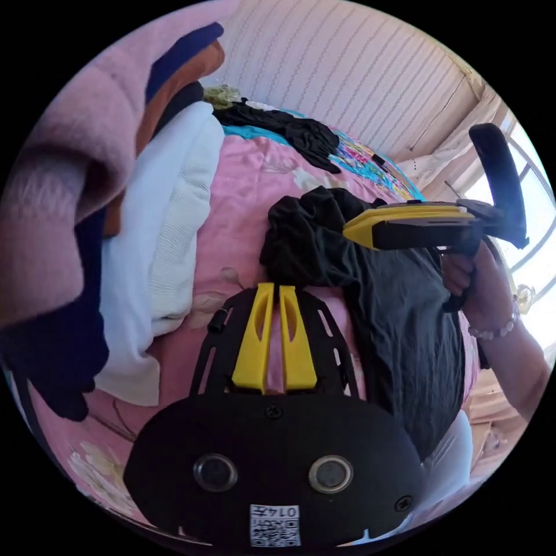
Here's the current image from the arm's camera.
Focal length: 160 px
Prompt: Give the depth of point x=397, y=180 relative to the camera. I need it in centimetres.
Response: 84.4

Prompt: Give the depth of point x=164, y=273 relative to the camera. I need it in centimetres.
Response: 11.3

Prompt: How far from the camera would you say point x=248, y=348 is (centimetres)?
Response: 7.4

